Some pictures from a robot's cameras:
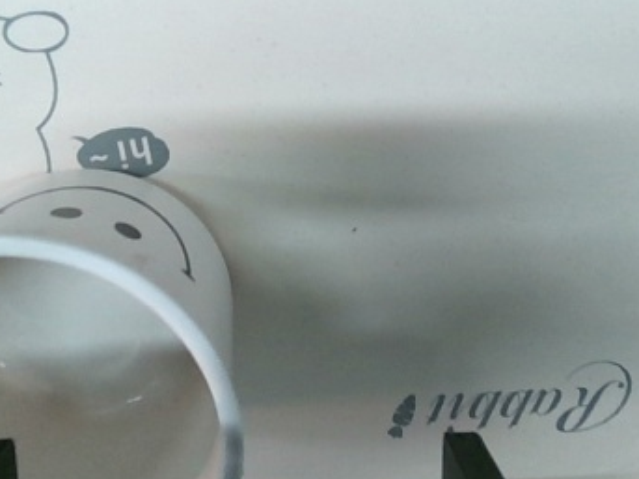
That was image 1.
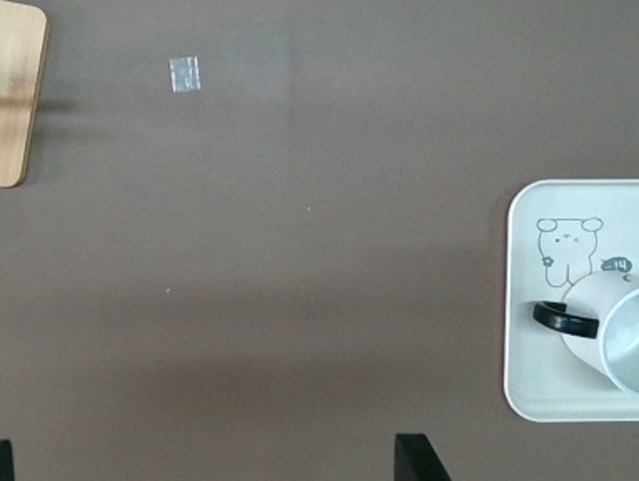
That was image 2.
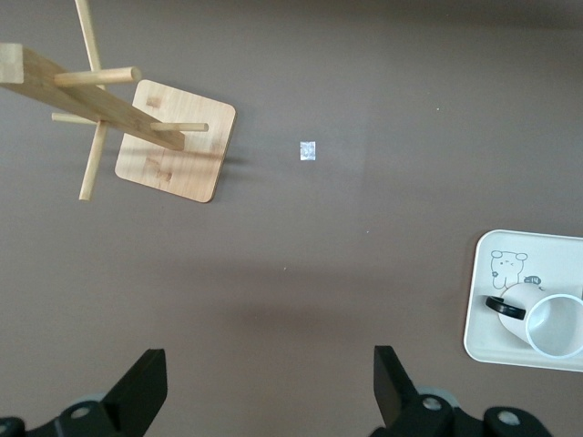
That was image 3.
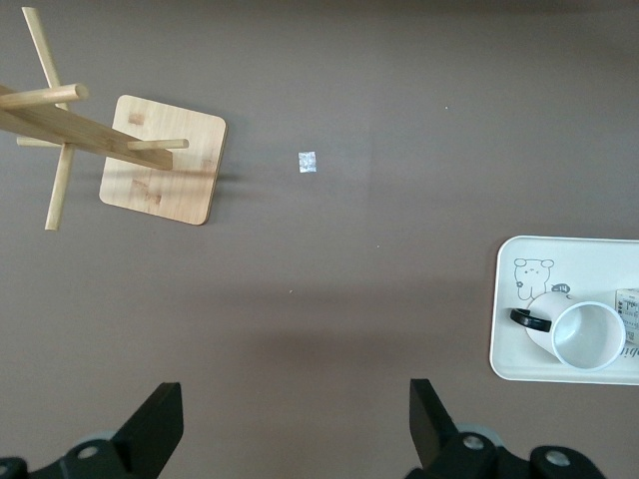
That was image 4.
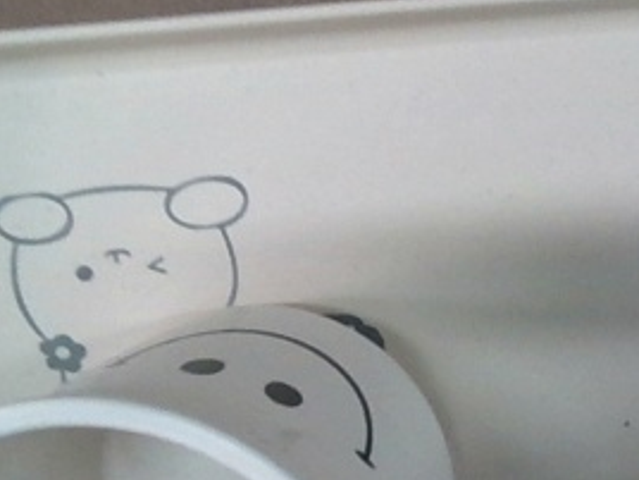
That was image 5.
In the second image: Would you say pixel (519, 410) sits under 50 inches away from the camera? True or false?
true
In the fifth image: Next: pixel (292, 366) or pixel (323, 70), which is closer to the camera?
pixel (292, 366)
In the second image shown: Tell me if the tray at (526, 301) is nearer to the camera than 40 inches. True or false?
true
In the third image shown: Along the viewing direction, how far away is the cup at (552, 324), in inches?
21.7 inches
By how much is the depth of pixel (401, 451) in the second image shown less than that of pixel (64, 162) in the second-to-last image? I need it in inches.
7.6 inches
